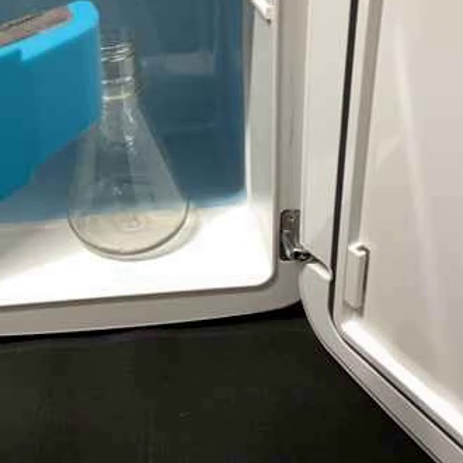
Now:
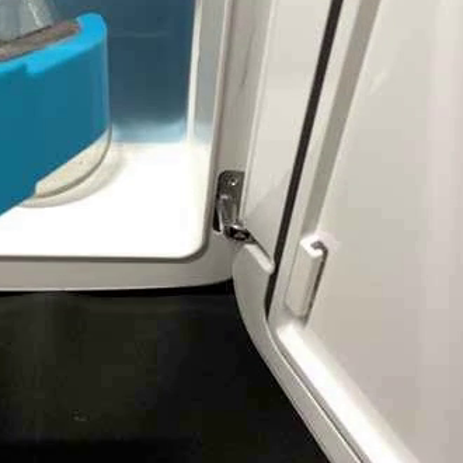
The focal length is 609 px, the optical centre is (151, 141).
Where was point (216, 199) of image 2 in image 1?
[280, 234]
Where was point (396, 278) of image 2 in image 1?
[417, 259]
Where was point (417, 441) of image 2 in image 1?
[453, 383]
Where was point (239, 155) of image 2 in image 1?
[294, 196]
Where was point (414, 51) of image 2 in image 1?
[400, 101]
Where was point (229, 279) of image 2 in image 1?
[299, 300]
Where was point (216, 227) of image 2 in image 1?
[283, 256]
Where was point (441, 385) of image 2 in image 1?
[459, 330]
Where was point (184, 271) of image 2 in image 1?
[261, 298]
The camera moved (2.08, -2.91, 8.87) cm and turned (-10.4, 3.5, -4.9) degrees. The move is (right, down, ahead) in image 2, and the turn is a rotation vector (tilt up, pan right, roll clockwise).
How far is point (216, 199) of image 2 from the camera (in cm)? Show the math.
Match in image 1: (280, 234)
Lens distortion: small
With the camera's turn undone = (280, 234) rotated by (10.4, -3.5, 4.9) degrees = (237, 131)
Disparity in y = 131 − 199 = -68 px
Pixels from centre = 131 − 141 = -10 px
Depth = (focal length × move down − pixels from centre × move ahead) / disparity = (609 × (-2.91) − (-10) × 8.87) / (-68) = (-1772.19 − (-88.7)) / (-68) = -1683.49 / (-68) = 24.8 cm
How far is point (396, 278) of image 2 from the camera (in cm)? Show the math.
Match in image 1: (417, 259)
Lens distortion: small
With the camera's turn undone = (417, 259) rotated by (10.4, -3.5, 4.9) degrees = (363, 165)
Disparity in y = 165 − 278 = -113 px
Pixels from centre = 165 − 141 = 24 px
Depth = (focal length × move down − pixels from centre × move ahead) / disparity = (609 × (-2.91) − 24 × 8.87) / (-113) = (-1772.19 − 212.88) / (-113) = -1985.07 / (-113) = 17.6 cm
